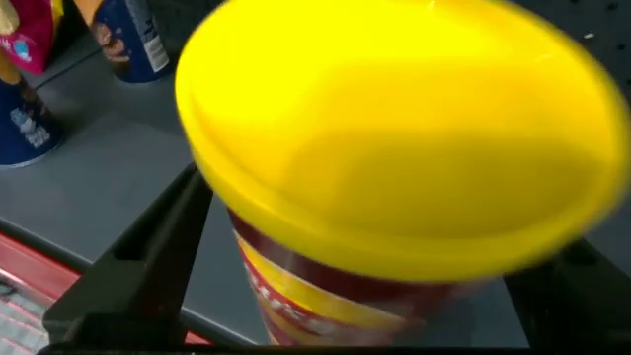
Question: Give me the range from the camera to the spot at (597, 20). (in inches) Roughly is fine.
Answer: 10

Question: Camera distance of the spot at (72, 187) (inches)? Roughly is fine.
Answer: 11

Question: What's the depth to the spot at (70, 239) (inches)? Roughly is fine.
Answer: 10

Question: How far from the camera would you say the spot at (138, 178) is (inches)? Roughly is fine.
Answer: 11

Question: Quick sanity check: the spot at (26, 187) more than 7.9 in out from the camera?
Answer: yep

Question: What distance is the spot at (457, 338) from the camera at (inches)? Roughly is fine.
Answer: 9

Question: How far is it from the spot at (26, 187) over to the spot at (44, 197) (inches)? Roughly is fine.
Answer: 1

